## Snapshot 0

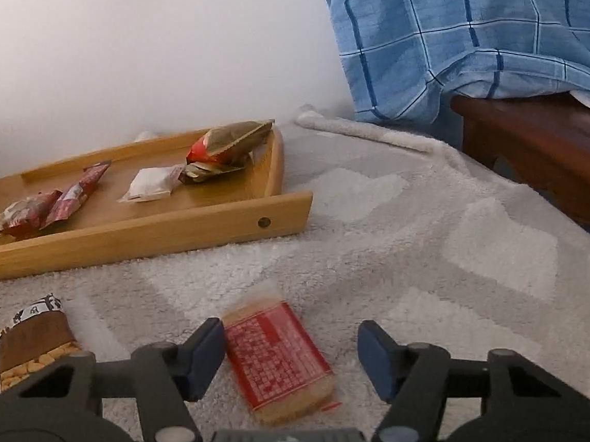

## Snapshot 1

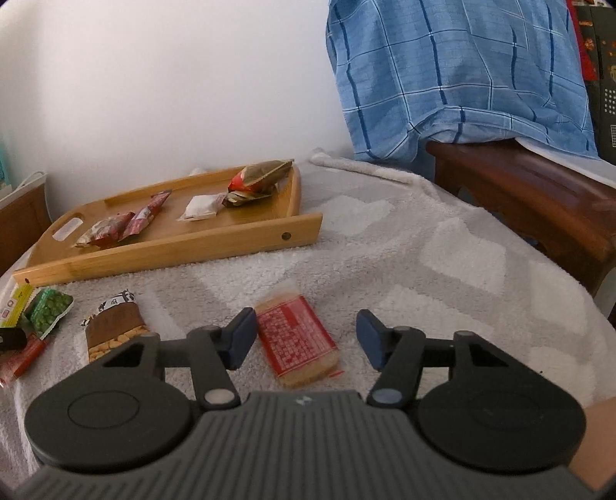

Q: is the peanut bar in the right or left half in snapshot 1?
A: left
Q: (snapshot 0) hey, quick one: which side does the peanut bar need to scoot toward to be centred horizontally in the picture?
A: right
